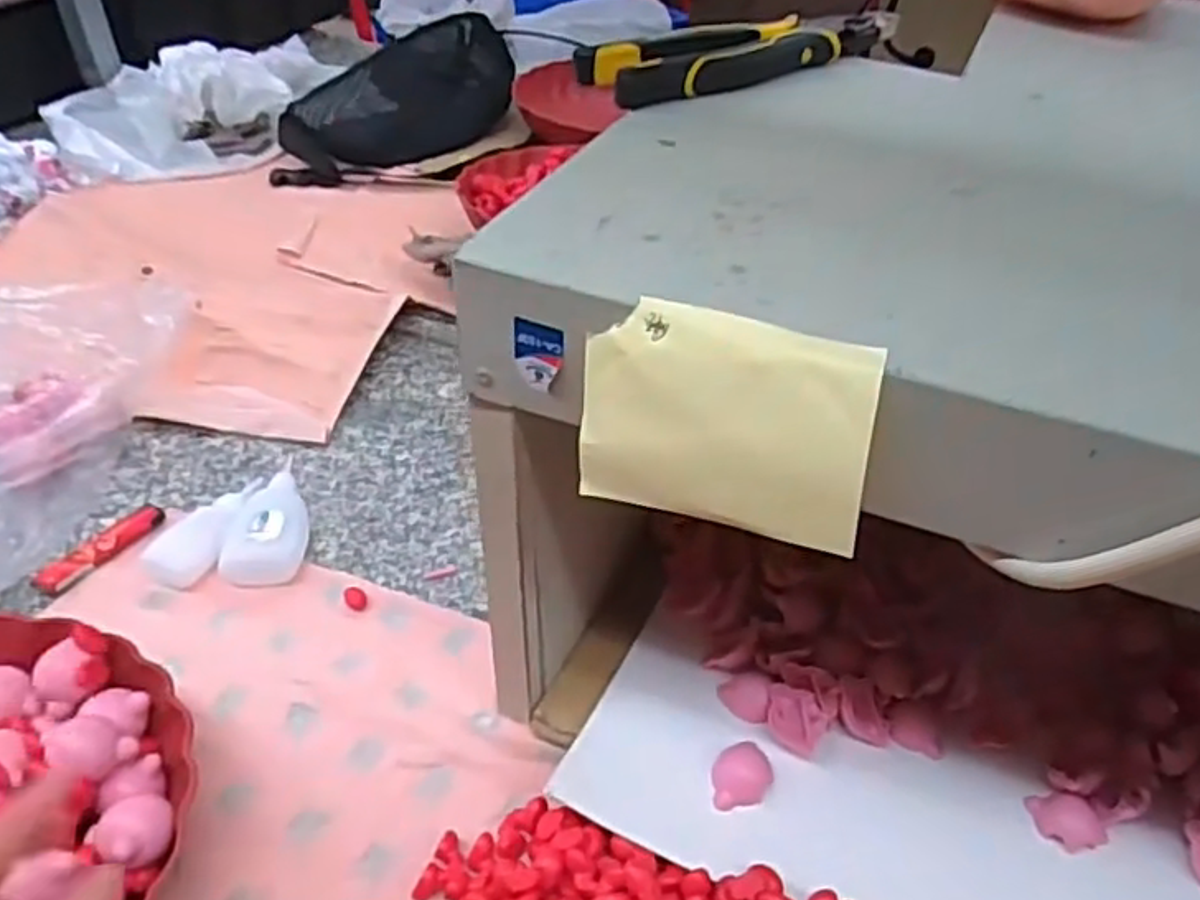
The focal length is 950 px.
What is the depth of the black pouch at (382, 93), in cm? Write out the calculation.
Edges: (279, 147), (513, 59)
Real size across the view ~ 28.4 cm
Apparent size = sqrt((513 - 279)**2 + (147 - 59)**2) = 250 px
Distance from the camera = focal length * real size / apparent size = 950 * 28.4 / 250 = 107.9 cm
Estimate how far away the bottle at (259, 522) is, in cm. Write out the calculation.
Edges: (290, 466), (242, 587)
Real size across the view ~ 8.1 cm
Apparent size = sqrt((290 - 242)**2 + (587 - 466)**2) = 130 px
Distance from the camera = focal length * real size / apparent size = 950 * 8.1 / 130 = 59.2 cm
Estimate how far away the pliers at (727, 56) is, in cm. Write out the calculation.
Edges: (580, 84), (883, 27)
Real size across the view ~ 16.2 cm
Apparent size = sqrt((883 - 580)**2 + (84 - 27)**2) = 308 px
Distance from the camera = focal length * real size / apparent size = 950 * 16.2 / 308 = 50.0 cm
